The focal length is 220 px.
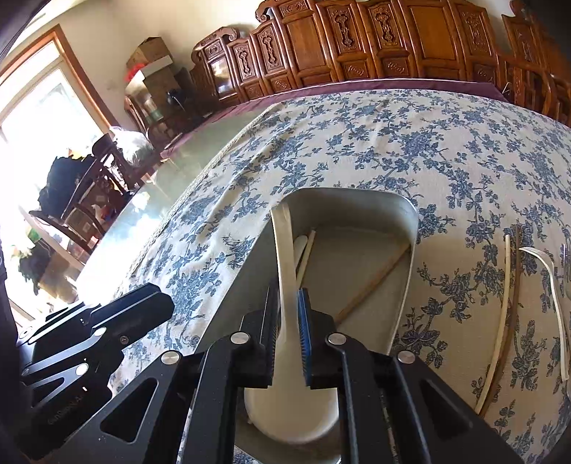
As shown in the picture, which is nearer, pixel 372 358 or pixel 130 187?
pixel 372 358

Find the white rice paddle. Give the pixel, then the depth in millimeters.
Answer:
[287,278], 125 millimeters

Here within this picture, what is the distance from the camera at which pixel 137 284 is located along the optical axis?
12.07 inches

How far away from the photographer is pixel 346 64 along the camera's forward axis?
0.916 meters

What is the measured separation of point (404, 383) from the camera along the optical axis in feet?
0.166

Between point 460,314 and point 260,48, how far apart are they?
5.155 feet

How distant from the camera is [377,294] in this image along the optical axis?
0.556 feet

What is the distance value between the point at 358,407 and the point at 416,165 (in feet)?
0.914

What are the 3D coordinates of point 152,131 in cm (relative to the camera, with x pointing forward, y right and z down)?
(132.3, -98.2, -75.1)

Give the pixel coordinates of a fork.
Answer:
(569,271)

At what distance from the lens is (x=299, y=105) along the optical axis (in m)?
0.545

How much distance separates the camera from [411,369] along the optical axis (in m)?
0.056

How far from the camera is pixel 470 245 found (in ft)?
0.515

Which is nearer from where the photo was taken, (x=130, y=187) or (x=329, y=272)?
(x=329, y=272)

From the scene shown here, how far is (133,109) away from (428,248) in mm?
2069

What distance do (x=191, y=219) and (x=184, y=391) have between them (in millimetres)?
336

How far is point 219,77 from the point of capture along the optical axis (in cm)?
134.5

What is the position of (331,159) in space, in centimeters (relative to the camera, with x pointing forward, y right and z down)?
(31.4, 6.7, -10.6)

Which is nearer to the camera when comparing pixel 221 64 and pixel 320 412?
pixel 320 412
